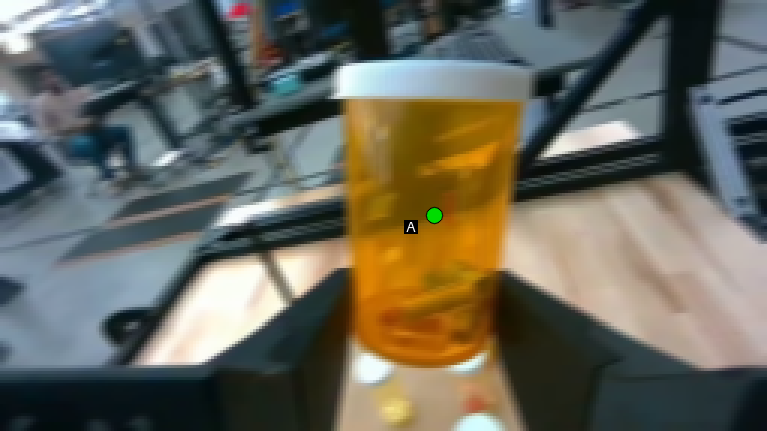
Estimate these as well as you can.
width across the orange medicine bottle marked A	4 centimeters
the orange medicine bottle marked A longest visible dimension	6 centimeters
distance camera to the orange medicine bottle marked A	8 centimeters
